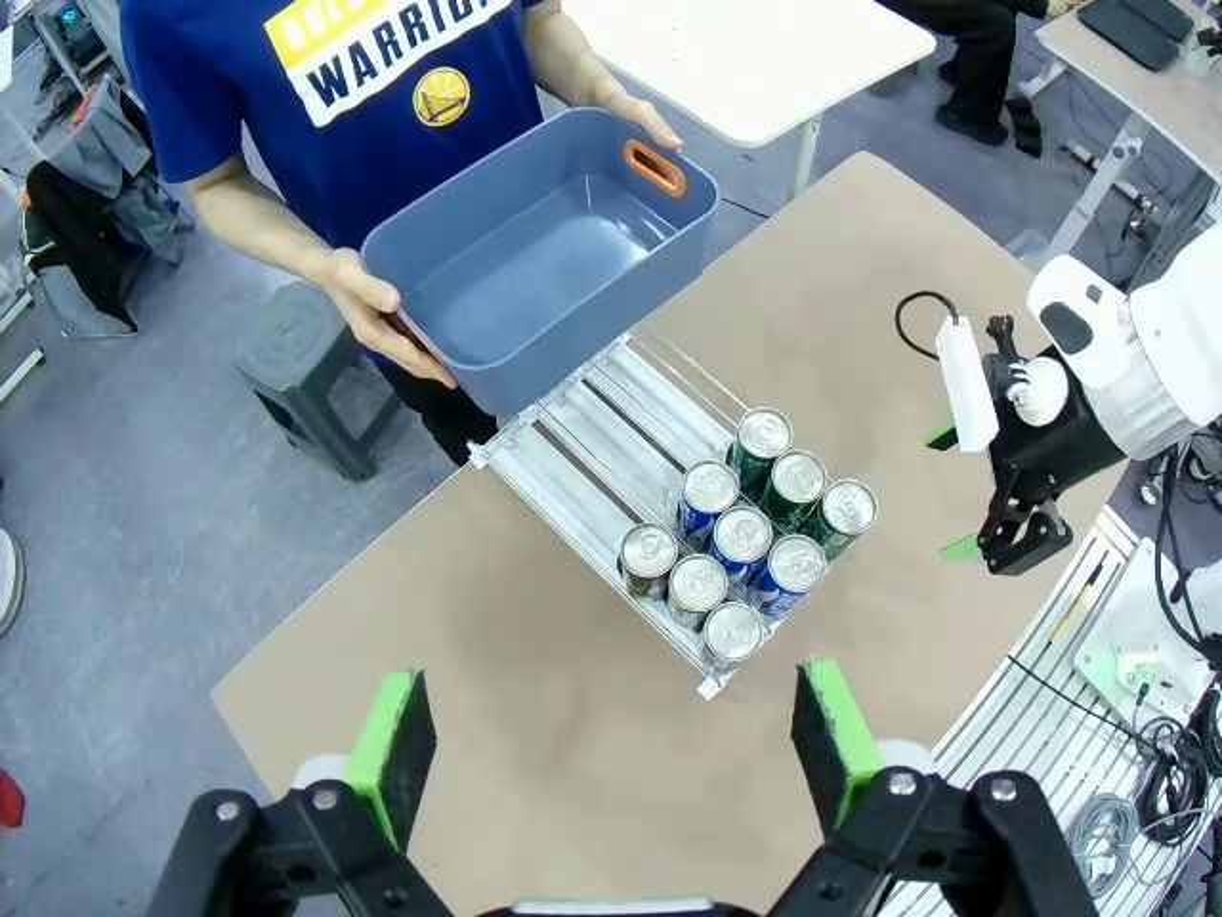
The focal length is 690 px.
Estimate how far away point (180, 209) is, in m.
2.114
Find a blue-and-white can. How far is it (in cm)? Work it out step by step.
Location: (795, 568)
Edges: (767, 557), (805, 595)
Span in pixels = sqrt((805 - 767)^2 + (595 - 557)^2) = 54 px
True span: about 4.7 cm
Depth = focal length * true span / span in pixels = 690 * 4.7 / 54 = 60.1 cm
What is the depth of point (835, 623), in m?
0.695
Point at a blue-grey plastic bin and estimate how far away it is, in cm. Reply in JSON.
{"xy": [548, 247], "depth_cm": 64.9}
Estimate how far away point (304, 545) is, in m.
1.693
